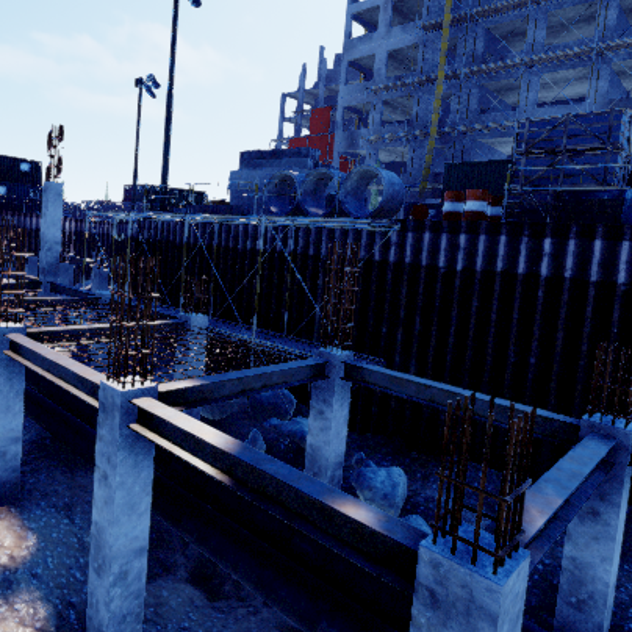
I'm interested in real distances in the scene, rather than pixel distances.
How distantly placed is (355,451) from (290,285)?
5763 millimetres

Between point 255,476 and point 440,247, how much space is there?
9937 millimetres

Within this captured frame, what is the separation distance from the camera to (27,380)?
14508 mm

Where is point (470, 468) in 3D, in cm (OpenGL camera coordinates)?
(371, -373, -1321)

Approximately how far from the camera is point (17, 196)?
138 ft

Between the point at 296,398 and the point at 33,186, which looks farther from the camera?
the point at 33,186

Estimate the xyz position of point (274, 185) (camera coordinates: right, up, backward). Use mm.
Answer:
(-1651, 4972, -18543)

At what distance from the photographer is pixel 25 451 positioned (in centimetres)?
1303

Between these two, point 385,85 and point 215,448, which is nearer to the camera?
point 215,448

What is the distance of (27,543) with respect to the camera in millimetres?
9356

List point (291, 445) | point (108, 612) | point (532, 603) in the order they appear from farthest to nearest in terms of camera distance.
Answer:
point (291, 445) > point (532, 603) > point (108, 612)

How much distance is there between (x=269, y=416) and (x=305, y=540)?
7.80m

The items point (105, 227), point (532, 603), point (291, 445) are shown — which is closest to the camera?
point (532, 603)

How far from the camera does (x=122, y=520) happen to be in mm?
7052

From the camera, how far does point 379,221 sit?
46.0 ft

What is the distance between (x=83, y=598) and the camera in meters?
8.96

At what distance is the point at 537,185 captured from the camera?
13153mm

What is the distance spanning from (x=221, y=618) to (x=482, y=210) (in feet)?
37.4

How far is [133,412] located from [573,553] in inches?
268

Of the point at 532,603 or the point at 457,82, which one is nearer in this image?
the point at 532,603

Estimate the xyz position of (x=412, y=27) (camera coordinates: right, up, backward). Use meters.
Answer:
(7.47, 23.10, -39.50)

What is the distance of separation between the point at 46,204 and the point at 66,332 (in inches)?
433

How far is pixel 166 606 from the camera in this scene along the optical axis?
9672mm
